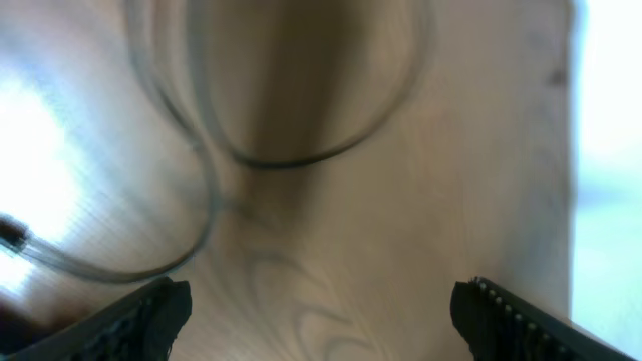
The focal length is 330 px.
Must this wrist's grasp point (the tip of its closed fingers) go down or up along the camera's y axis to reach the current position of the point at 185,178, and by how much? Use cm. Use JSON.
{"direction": "up", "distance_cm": 3.6}

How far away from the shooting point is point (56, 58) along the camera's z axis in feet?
0.685

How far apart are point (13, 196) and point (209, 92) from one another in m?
0.152

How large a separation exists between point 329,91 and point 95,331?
0.922ft

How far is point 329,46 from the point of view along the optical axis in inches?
11.72

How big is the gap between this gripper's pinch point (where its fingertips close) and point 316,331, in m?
0.374

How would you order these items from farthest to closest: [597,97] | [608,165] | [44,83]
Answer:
[608,165] → [597,97] → [44,83]

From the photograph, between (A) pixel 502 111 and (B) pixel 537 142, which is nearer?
(A) pixel 502 111

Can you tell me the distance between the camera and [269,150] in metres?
0.305

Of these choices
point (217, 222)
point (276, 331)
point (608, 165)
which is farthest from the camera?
point (608, 165)

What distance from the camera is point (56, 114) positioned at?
0.718 ft

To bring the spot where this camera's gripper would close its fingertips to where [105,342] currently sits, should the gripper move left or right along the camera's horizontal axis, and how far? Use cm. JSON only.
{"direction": "left", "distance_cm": 4.3}

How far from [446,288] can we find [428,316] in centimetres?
5.9

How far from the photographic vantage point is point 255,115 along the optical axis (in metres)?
0.286

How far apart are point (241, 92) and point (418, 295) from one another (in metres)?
0.423

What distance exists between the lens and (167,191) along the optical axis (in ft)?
0.894

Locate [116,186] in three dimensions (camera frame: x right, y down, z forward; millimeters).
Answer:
(-161, 4, 253)

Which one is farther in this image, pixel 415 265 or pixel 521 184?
pixel 521 184

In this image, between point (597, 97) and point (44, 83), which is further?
point (597, 97)

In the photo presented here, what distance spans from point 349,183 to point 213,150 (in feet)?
0.507

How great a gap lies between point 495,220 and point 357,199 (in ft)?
1.031

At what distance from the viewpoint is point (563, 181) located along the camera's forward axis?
63.7cm

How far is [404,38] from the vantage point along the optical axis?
335mm

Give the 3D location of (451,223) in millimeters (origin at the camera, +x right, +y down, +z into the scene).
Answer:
(196, 64, 497)

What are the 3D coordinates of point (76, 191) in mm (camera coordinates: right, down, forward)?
(-183, 7, 240)

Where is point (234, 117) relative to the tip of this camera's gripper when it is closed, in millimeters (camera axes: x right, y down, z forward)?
(-75, -88, 183)

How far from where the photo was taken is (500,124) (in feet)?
1.539
